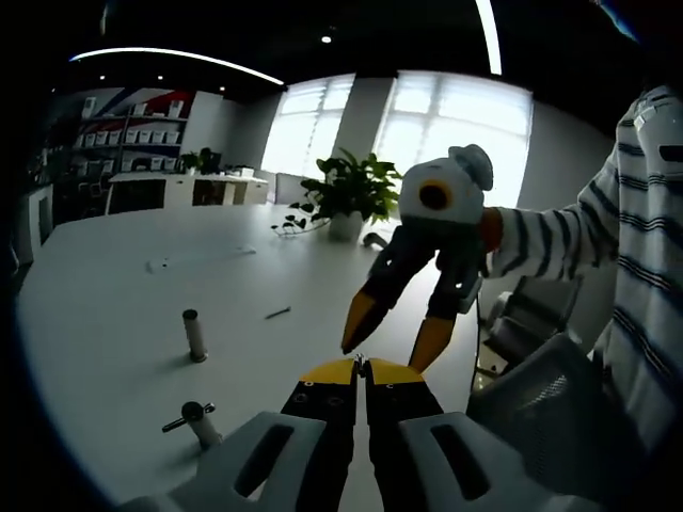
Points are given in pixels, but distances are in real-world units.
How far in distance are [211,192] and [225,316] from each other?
12.207 feet

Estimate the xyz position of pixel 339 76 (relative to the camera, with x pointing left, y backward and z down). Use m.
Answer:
(0.281, -2.699, -2.941)

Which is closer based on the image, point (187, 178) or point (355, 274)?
point (355, 274)

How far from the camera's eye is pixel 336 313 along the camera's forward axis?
0.404 metres

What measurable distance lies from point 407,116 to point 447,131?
1.789 feet

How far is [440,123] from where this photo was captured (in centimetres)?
210.4

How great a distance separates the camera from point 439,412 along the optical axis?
0.061 meters

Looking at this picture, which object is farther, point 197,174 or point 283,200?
point 197,174

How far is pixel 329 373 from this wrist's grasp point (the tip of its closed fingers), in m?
0.027

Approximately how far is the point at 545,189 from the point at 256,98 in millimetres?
5530

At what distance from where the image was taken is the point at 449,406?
239mm

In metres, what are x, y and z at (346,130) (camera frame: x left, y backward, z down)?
(0.150, -2.658, -1.739)

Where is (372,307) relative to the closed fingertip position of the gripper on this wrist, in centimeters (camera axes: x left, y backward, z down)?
(-0.9, -6.2, -2.1)

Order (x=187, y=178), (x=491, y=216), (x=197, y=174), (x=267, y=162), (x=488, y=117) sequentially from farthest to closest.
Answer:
(x=267, y=162) → (x=197, y=174) → (x=187, y=178) → (x=488, y=117) → (x=491, y=216)

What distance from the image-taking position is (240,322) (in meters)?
0.301

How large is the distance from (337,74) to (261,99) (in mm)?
2121

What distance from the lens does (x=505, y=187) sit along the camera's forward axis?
1877mm

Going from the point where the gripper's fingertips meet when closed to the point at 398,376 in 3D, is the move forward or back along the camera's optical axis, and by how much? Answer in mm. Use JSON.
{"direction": "back", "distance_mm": 24}

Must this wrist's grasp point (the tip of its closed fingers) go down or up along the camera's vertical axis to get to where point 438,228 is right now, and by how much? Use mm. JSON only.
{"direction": "up", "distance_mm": 87}

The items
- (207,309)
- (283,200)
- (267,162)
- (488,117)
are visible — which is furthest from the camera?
(267,162)

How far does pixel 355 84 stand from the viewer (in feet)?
8.105

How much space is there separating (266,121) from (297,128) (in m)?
1.042

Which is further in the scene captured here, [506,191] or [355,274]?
[506,191]

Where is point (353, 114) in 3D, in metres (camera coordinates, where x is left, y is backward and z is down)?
(0.050, -2.560, -1.951)

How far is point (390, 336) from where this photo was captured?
0.375m

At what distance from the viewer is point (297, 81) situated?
9.912 ft

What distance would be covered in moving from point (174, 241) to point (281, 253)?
0.321m
